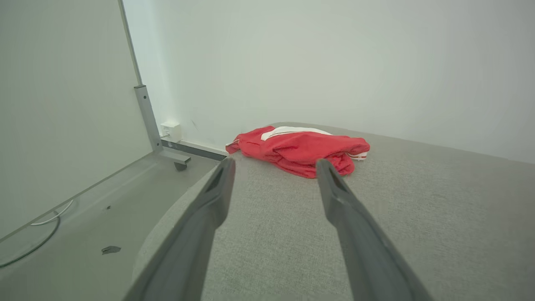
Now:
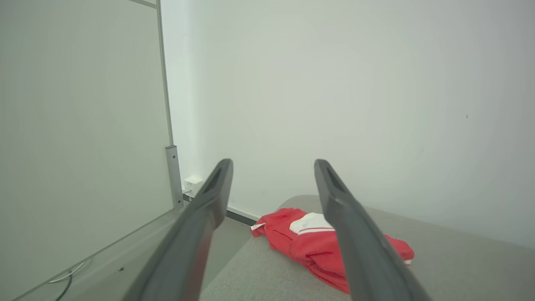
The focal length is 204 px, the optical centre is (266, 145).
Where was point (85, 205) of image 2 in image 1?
[57, 147]
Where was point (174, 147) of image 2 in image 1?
[144, 86]
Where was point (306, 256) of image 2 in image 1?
[273, 150]
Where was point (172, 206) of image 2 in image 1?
[151, 150]
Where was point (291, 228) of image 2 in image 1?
[262, 138]
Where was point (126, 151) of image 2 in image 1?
[91, 91]
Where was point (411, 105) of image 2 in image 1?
[378, 27]
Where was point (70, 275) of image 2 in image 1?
[58, 216]
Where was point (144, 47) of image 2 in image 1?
out of view
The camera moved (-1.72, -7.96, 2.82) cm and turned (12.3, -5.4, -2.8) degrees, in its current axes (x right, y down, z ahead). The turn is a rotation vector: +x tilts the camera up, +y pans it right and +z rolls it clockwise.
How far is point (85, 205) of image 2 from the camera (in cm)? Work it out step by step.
In image 1: (57, 147)
Lens distortion: too large to triangulate
Depth by eye ≈ 60.8 cm
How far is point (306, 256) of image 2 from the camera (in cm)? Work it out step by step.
In image 1: (273, 150)
Lens distortion: small
Without the rotation = (273, 150) rotated by (-12.3, 5.4, 2.8) degrees = (292, 196)
Disparity in y = 196 − 256 = -60 px
Pixels from centre = 196 − 145 = 51 px
Depth = (focal length × move down − pixels from centre × move ahead) ÷ disparity = (204 × (-7.96) − 51 × 2.82) ÷ (-60) = (-1623.84 − 143.82) ÷ (-60) = -1767.66 ÷ (-60) = 29.5 cm
